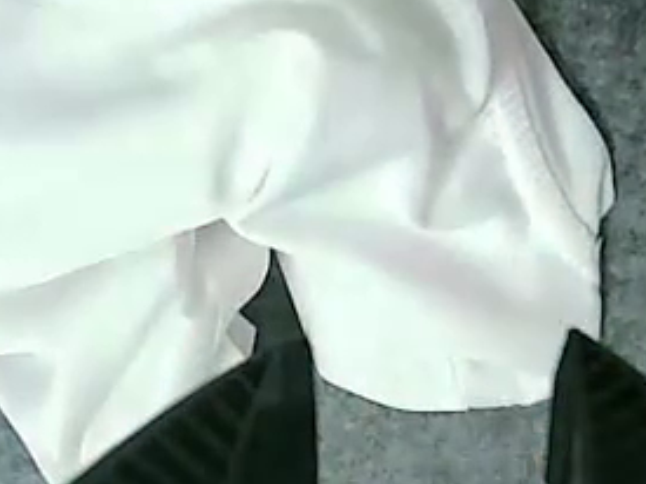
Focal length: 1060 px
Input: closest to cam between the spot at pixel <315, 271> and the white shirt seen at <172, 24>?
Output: The white shirt seen at <172, 24>.
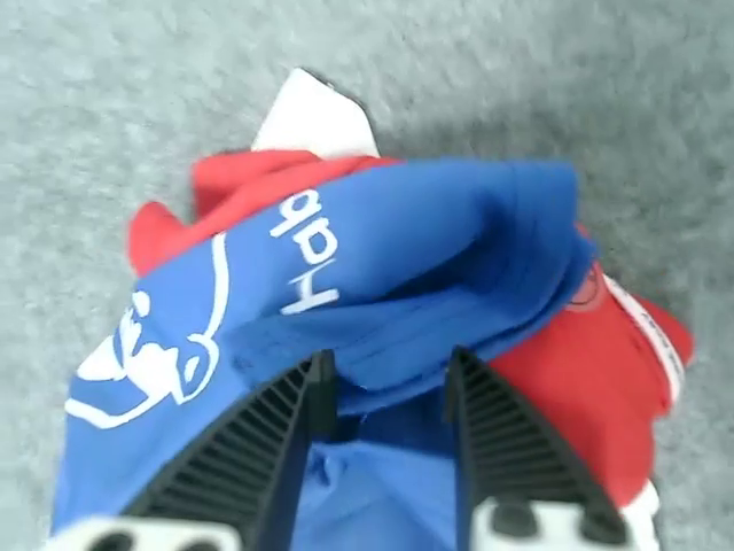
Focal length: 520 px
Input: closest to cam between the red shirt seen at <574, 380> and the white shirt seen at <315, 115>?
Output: The red shirt.
